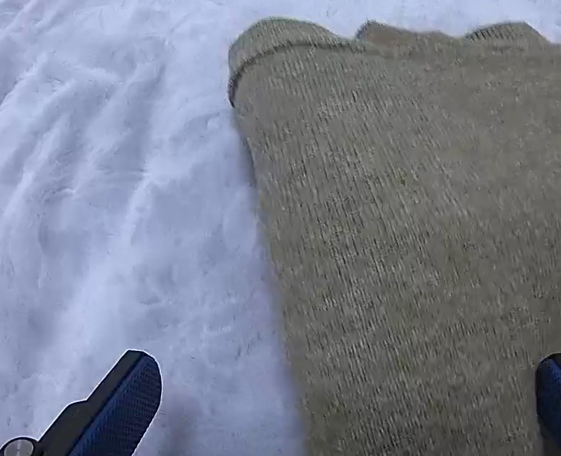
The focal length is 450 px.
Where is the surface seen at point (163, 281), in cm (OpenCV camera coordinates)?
(-4.4, 2.0, 16.4)

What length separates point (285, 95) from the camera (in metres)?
0.145

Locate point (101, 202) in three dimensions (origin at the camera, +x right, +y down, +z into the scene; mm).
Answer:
(-77, -11, 184)

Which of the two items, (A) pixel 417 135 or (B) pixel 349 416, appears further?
(A) pixel 417 135

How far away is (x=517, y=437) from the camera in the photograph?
8.9 centimetres

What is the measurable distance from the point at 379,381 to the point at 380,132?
7.2 cm

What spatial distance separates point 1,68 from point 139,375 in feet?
0.752

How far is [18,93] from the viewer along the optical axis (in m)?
0.220

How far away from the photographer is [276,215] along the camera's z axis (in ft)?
0.430

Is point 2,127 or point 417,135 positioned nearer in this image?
point 417,135

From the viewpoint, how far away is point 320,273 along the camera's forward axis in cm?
11.7

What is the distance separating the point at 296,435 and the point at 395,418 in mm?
49

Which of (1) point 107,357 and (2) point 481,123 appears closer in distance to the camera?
(2) point 481,123

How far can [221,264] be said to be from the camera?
0.163 metres

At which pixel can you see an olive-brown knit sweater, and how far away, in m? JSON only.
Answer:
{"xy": [457, 238], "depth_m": 0.113}

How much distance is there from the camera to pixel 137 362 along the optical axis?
109mm

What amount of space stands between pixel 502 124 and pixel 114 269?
0.151m

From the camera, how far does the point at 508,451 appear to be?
88mm
